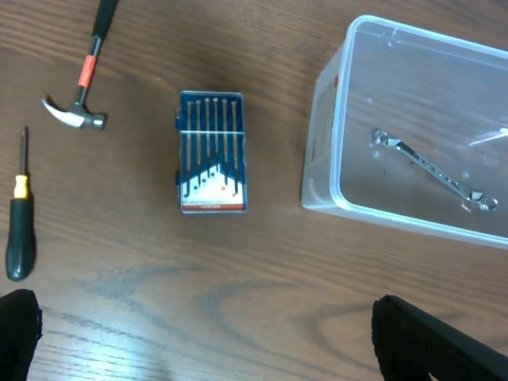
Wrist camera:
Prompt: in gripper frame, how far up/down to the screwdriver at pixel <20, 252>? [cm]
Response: The up/down offset of the screwdriver at pixel <20, 252> from the tool axis, in gripper coordinates, is 11.9cm down.

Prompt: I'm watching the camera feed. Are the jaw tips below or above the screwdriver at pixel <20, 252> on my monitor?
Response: In the picture, the jaw tips are below the screwdriver at pixel <20, 252>.

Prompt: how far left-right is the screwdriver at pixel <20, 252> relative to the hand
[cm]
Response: Measured left/right from the fingertips, the screwdriver at pixel <20, 252> sits 17.4cm left.

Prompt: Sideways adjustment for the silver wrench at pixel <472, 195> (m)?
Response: Lining my fingers up with the silver wrench at pixel <472, 195> takes a sideways move of 0.317m right.

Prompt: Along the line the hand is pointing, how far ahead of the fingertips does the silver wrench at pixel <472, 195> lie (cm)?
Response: The axial distance from the jaws to the silver wrench at pixel <472, 195> is 29.3cm.

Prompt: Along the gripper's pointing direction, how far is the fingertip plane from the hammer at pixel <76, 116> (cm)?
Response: Ignoring sideways offset, the hammer at pixel <76, 116> is ahead of the fingertips along the gripper's axis by 27.8cm.

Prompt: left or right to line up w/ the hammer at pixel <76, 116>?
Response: To center on the hammer at pixel <76, 116>, the arm must translate left.

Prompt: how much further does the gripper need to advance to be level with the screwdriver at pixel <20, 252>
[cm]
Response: Only counting the approach direction, the screwdriver at pixel <20, 252> is forward of the fingertip plane by 18.8cm.

